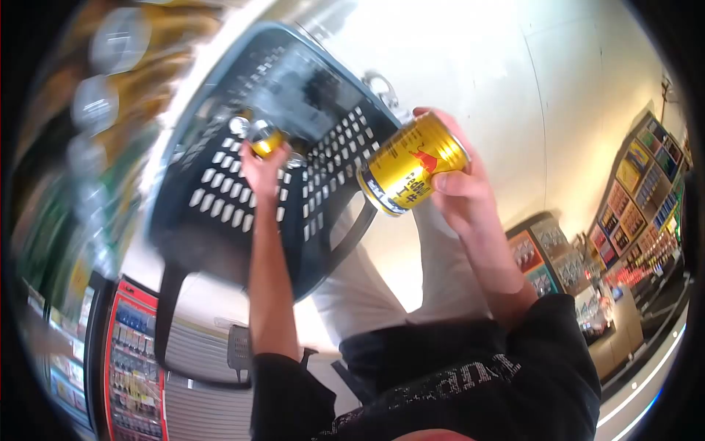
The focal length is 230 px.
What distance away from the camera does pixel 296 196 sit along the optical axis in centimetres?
68.9

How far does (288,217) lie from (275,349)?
0.415 metres

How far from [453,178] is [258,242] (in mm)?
326

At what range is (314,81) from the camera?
0.642 meters

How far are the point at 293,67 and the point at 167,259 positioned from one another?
2.151 feet

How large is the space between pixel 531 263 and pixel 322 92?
6.366 feet

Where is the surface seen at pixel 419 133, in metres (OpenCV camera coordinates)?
(0.051, -0.070, 0.164)

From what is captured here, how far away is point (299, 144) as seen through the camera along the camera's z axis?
795 mm

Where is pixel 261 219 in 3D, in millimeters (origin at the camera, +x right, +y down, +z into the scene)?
(-167, -7, 386)

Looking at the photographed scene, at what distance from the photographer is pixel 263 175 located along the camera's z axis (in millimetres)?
391

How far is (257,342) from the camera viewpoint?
0.295 meters

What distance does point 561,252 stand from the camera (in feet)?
4.208

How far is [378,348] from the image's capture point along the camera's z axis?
0.432 metres

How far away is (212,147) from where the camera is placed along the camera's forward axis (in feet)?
1.690

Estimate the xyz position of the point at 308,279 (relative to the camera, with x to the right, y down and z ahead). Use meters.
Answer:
(-0.107, 0.132, 0.511)

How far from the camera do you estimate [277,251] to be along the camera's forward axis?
14.99 inches
